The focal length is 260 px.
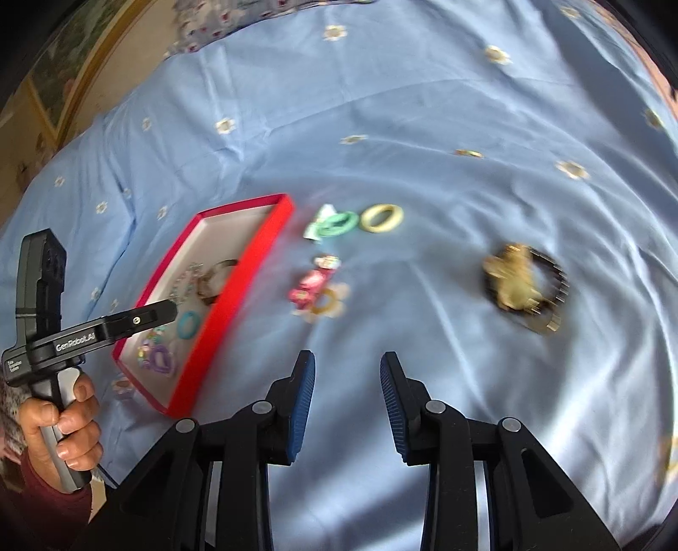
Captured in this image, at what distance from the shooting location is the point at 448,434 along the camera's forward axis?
6.3 centimetres

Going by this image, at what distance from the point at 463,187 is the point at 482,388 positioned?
193 millimetres

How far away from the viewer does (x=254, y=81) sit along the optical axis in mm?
423

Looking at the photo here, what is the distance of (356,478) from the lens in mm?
118

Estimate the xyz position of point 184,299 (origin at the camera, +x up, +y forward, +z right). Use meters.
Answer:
(-0.012, 0.304, -0.216)

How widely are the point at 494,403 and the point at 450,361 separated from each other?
0.039 meters

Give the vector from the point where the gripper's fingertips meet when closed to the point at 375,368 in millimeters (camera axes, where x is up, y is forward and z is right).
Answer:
(-13, 32, 19)

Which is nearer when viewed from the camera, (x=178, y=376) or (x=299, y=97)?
(x=178, y=376)

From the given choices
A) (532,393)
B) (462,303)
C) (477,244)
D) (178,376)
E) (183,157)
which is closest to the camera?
(532,393)

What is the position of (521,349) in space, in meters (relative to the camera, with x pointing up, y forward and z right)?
(-0.036, 0.132, 0.110)

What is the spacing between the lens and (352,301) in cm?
20.6

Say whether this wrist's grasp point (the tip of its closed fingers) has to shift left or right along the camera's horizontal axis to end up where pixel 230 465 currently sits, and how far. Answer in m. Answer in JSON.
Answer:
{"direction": "left", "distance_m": 0.030}

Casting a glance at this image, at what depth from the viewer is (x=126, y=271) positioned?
53.1 cm

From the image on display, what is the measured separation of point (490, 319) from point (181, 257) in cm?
44.2

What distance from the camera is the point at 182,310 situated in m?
0.292

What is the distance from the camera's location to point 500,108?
0.288 metres

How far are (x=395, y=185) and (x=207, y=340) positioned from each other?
0.821 feet

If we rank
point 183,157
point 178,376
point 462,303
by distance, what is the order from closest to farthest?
point 462,303 < point 178,376 < point 183,157

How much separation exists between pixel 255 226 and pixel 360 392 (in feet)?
0.898

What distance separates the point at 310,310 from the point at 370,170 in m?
0.198

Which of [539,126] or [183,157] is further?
[183,157]

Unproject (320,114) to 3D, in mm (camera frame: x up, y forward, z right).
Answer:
(352, 434, -50)

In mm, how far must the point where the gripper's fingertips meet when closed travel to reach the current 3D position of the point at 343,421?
46

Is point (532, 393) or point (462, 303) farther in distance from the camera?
point (462, 303)

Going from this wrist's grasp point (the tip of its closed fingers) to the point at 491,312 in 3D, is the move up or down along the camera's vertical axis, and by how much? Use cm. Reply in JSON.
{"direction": "up", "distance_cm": 2.2}

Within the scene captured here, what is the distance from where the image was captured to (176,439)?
0.185 feet

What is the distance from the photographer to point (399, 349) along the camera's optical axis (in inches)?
6.46
